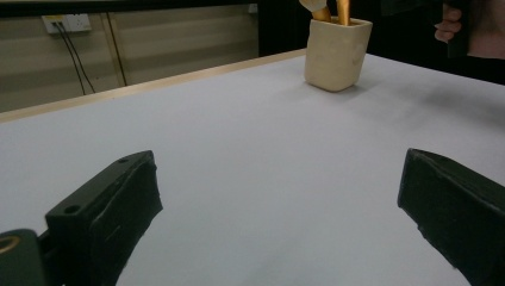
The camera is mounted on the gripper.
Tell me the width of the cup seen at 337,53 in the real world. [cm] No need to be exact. The cup seen at 337,53 is roughly 9 cm across.
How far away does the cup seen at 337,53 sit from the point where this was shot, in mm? The range from the camera to the cup seen at 337,53 is 406 mm.
